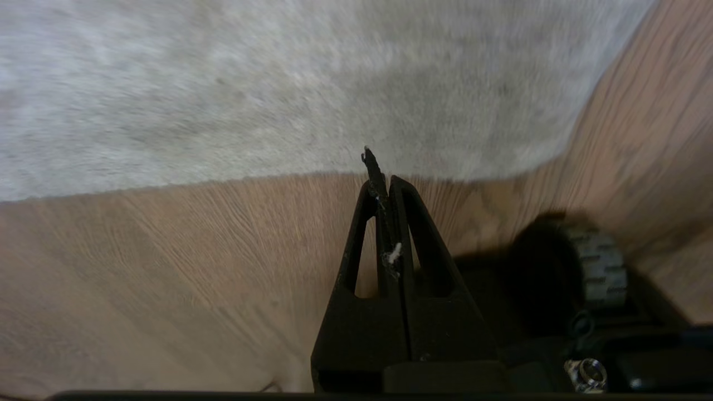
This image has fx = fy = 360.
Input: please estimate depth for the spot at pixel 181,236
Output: ~42.4 cm.
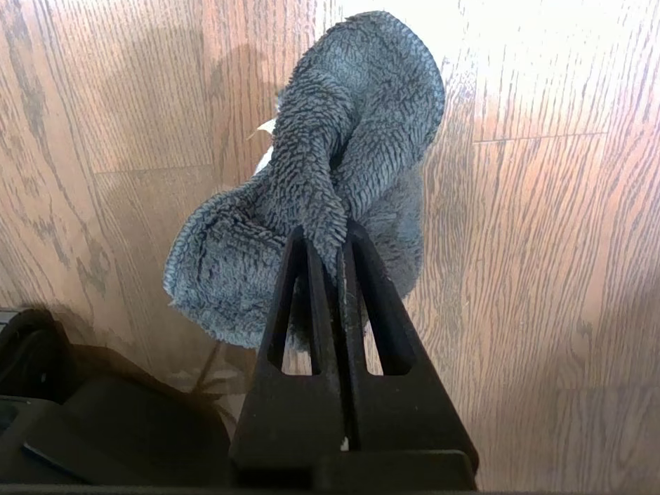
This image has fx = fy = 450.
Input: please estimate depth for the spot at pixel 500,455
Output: ~59.7 cm.
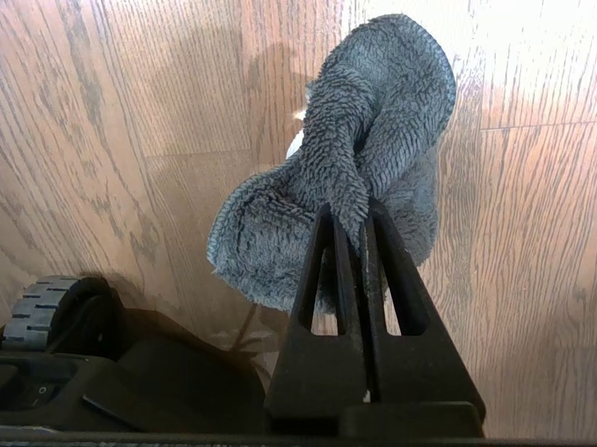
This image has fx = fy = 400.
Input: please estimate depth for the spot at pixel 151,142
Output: ~45.1 cm.
